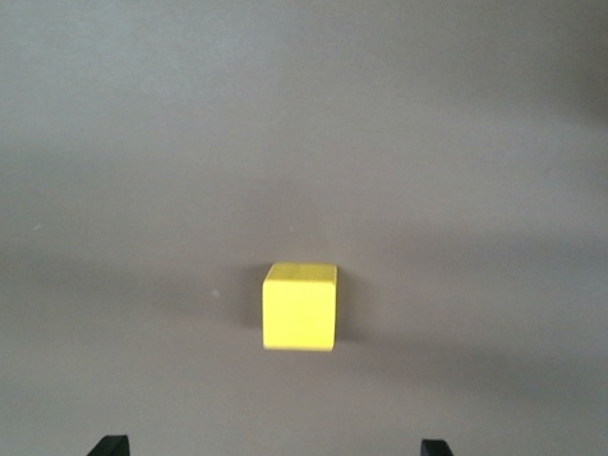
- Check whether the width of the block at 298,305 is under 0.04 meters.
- no
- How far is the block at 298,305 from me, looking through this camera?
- 34.0 centimeters
